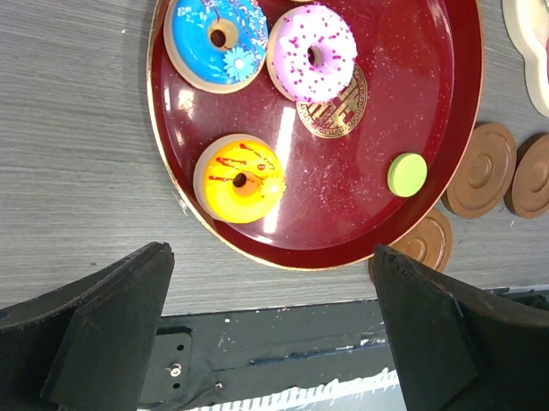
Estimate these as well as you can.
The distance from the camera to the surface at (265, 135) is 283 mm.
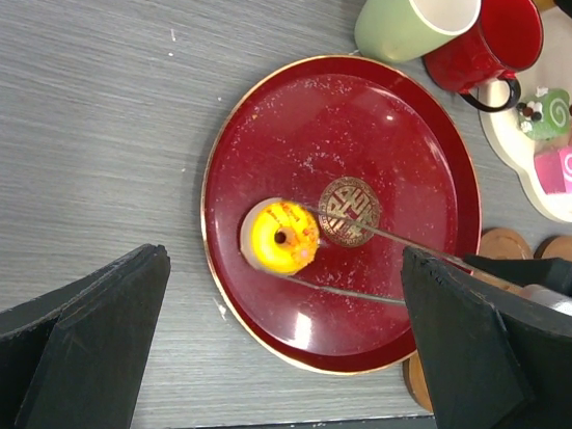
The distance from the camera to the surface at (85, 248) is 323 mm.
